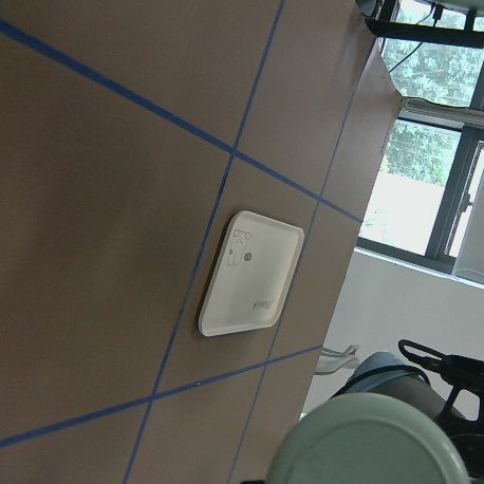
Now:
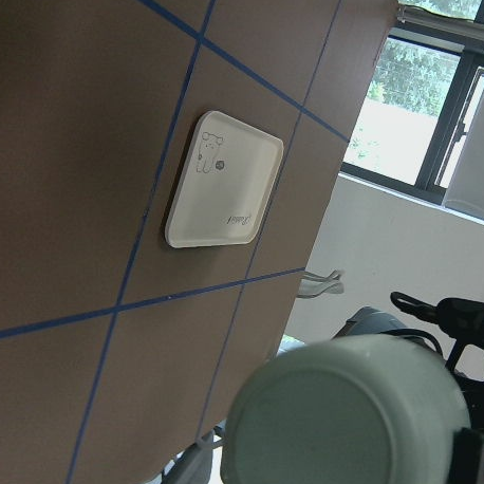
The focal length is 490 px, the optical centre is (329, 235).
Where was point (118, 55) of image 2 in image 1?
[167, 175]
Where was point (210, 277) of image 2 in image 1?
[237, 361]
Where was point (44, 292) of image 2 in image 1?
[94, 387]
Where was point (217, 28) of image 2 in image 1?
[247, 141]
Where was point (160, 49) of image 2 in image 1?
[200, 165]
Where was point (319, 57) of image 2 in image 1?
[333, 152]
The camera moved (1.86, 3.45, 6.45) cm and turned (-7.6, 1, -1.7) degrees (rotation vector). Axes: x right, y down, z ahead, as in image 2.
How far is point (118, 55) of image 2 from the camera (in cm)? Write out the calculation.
Match in image 1: (167, 175)
Lens distortion: small
With the camera's turn undone = (167, 175) rotated by (7.6, -1, 1.7) degrees = (156, 102)
Shift in y = 102 − 55 = 47 px
Pixels from centre = 102 − 235 = -133 px
Depth = (focal length × move down − pixels from centre × move ahead) ÷ shift = (490 × 3.45 − (-133) × 6.45) ÷ 47 = (1690.5 − (-857.85)) ÷ 47 = 2548.35 ÷ 47 = 54.2 cm
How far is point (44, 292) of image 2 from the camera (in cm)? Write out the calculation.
Match in image 1: (94, 387)
Lens distortion: small
With the camera's turn undone = (94, 387) rotated by (7.6, -1, 1.7) degrees = (87, 312)
Shift in x = 87 − 44 = 43 px
Pixels from centre = 87 − 329 = -242 px
Depth = (focal length × move right − pixels from centre × move ahead) ÷ shift = (490 × 1.86 − (-242) × 6.45) ÷ 43 = (911.4 − (-1560.9)) ÷ 43 = 2472.3 ÷ 43 = 57.5 cm
